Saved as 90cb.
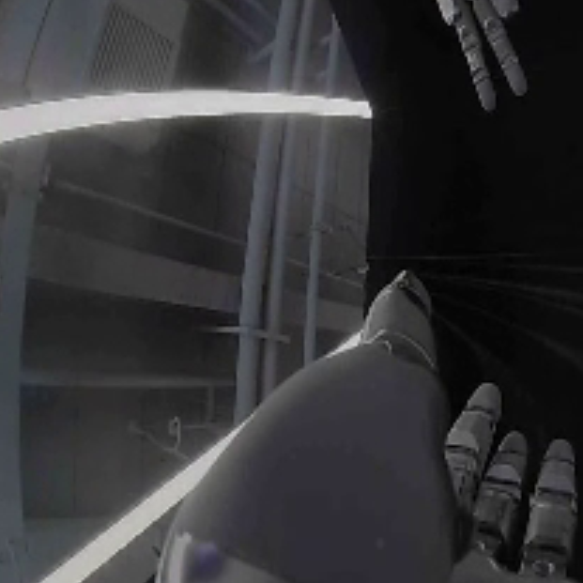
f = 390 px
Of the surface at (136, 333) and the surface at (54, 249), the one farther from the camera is the surface at (136, 333).
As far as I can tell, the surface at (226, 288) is 2.5 m from the camera.
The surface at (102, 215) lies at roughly 2.1 m from the camera.
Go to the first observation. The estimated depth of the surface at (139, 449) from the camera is 2.2 m.
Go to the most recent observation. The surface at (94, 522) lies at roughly 2.0 m from the camera.
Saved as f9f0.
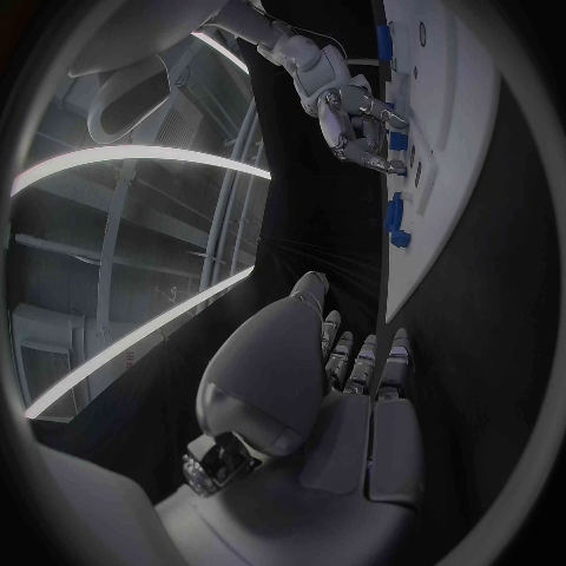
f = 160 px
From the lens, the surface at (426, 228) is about 0.1 m away.
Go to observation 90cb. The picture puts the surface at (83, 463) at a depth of 2.0 m.
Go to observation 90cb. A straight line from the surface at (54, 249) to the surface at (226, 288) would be 1.0 m long.
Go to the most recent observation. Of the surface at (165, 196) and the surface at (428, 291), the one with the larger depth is the surface at (165, 196).
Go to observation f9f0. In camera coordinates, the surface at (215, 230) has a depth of 2.2 m.
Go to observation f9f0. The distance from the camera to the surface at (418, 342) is 0.1 m.
